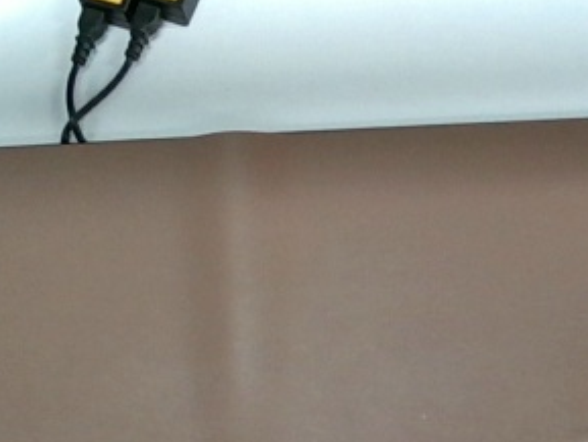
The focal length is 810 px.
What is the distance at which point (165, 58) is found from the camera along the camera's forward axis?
0.682 metres

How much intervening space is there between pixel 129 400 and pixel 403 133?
313mm

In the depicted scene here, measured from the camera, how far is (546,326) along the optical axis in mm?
603

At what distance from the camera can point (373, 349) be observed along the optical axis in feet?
1.966

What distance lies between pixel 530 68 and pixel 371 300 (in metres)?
0.246

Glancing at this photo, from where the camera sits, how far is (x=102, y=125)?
68.2 cm

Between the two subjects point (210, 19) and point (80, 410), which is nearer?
point (80, 410)

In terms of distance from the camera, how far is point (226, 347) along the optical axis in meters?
0.599

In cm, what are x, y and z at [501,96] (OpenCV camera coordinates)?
(17.5, -10.4, 69.1)

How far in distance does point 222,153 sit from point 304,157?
67mm

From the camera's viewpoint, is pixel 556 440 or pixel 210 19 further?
pixel 210 19

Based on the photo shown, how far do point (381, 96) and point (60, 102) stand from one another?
267mm

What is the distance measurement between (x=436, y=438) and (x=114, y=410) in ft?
0.772

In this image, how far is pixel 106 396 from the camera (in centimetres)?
58.6

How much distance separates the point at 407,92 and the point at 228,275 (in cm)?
22.0

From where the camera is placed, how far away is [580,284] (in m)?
0.617

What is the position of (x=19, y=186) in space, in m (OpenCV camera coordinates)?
(-0.222, -0.027, 0.660)

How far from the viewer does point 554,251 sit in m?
0.630

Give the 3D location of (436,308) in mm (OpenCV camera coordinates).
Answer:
(109, 67, 612)

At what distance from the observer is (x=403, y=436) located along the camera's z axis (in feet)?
1.882
